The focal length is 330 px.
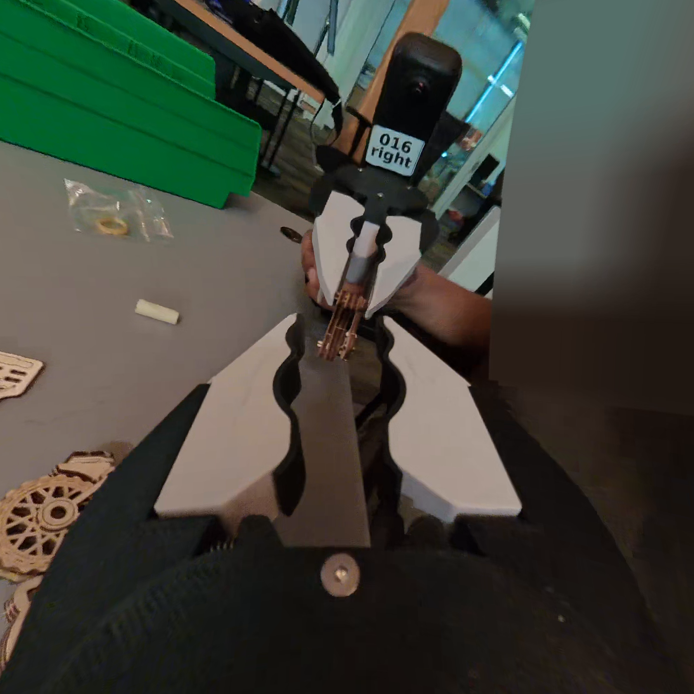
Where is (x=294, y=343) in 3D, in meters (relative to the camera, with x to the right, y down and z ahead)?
(-0.018, -0.001, 0.111)

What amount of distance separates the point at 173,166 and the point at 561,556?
1.317 feet

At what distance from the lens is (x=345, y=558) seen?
5.2cm

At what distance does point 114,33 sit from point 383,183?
38.6 centimetres

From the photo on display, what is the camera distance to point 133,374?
192 mm

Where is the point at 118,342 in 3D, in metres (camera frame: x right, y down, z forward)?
(-0.138, -0.003, 0.200)

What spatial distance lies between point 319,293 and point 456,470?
16.9 cm

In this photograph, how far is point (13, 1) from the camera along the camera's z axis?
0.213 meters

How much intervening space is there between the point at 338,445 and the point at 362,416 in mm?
786

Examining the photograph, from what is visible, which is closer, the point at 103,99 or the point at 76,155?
the point at 103,99

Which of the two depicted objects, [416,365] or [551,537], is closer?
[551,537]

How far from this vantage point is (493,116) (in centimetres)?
481.2

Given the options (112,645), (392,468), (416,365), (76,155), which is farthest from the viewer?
(76,155)

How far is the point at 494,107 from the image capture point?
4.830 metres

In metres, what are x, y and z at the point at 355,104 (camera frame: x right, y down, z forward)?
(0.083, -2.608, 3.578)

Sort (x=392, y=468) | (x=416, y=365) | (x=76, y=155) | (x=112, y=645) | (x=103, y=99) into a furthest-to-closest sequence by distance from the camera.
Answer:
(x=76, y=155) → (x=103, y=99) → (x=416, y=365) → (x=392, y=468) → (x=112, y=645)

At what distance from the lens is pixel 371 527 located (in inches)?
8.33

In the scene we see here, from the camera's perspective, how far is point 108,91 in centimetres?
26.5

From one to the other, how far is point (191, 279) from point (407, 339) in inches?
8.84

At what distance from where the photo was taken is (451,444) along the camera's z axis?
76 millimetres

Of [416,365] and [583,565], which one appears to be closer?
[583,565]

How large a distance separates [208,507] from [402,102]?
257 mm

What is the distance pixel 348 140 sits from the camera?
2.364 metres
